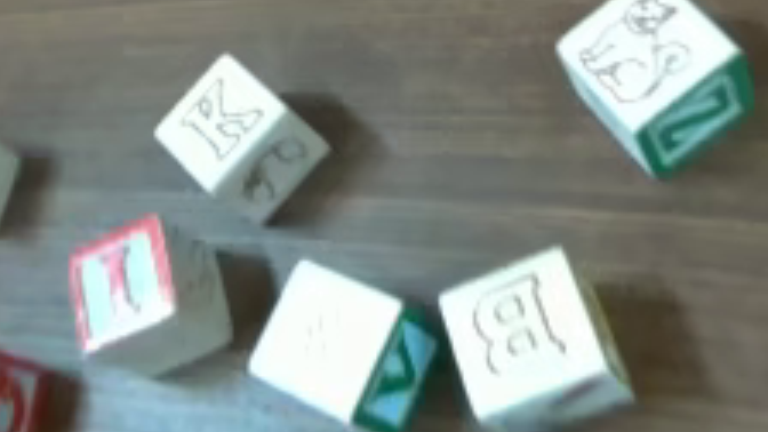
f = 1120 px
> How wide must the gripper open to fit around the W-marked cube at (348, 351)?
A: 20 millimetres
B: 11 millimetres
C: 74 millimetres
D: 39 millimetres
D: 39 millimetres
